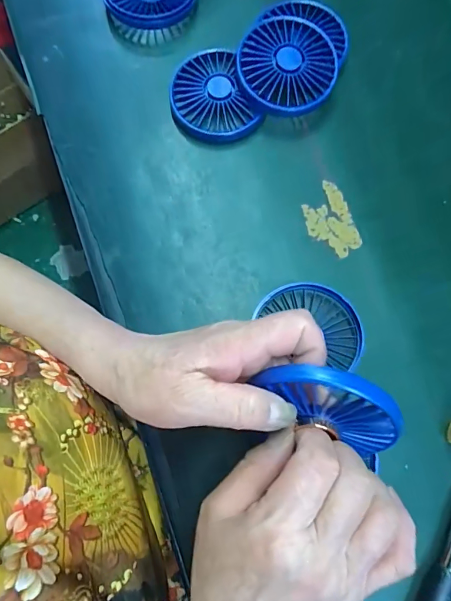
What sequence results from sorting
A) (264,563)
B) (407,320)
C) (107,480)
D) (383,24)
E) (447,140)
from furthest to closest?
(383,24) → (447,140) → (407,320) → (107,480) → (264,563)

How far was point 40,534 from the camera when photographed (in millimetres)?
174

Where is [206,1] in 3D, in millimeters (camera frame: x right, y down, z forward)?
(-19, -290, 438)

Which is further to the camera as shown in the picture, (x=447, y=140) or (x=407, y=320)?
(x=447, y=140)

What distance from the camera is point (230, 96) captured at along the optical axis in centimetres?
38.0

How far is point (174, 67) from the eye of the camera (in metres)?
0.395

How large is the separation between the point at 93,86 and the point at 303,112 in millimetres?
194

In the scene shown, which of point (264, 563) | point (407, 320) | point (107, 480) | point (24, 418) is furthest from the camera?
point (407, 320)

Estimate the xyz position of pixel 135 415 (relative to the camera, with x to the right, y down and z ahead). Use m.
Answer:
(-0.048, 0.063, 0.204)

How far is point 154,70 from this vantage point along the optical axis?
1.311 ft

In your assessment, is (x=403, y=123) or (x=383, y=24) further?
(x=383, y=24)

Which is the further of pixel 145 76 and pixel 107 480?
pixel 145 76

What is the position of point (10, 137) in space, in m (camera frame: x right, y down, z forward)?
(-0.473, -0.345, 0.927)

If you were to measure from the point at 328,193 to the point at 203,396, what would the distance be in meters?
0.249

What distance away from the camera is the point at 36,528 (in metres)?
0.174

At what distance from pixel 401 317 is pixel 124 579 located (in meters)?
0.282

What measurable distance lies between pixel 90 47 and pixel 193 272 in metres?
0.244

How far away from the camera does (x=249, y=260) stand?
0.346 meters

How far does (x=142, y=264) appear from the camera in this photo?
0.344m

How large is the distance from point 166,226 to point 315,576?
28.3 centimetres

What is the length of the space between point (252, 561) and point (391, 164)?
340mm

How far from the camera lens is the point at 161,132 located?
15.04 inches

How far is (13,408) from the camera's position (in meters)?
0.194
